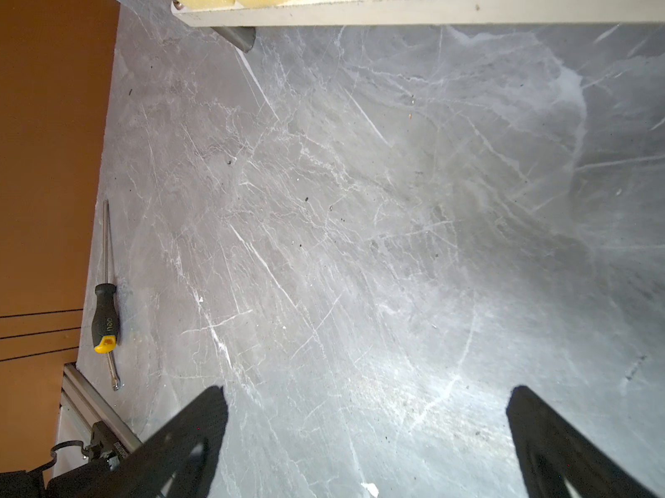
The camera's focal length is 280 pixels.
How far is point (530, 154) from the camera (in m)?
0.15
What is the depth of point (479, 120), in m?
0.17
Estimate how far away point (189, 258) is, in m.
0.34
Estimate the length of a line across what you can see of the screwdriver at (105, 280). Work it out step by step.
Actual span ≈ 25.4 cm
Opposite edges: (104, 201), (106, 355)
Apparent span = √((106 - 104)² + (355 - 201)²) = 154 px
